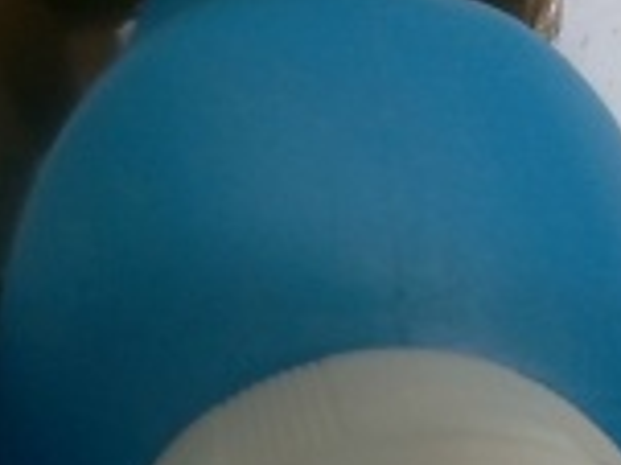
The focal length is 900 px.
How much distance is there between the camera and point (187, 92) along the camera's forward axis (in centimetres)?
7.7

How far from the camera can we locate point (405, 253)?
0.072 metres

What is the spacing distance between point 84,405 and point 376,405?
2.4cm

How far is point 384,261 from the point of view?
2.81 inches

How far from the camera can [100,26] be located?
28.8cm

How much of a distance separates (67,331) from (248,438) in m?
0.019

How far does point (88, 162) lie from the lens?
0.077 m

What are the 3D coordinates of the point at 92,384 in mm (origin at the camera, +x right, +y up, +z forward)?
(-18, -12, 71)

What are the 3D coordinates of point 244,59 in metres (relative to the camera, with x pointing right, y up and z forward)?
(-0.006, 0.015, 0.078)

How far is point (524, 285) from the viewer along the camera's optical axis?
0.075 metres

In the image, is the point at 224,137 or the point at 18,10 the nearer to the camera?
the point at 224,137

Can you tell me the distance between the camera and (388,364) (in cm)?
6.8

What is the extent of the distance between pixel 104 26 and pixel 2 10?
0.349ft

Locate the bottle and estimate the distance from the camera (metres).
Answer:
(343, 207), 0.072 metres

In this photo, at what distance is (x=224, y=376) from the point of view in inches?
2.70

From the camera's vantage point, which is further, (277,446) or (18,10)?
(18,10)
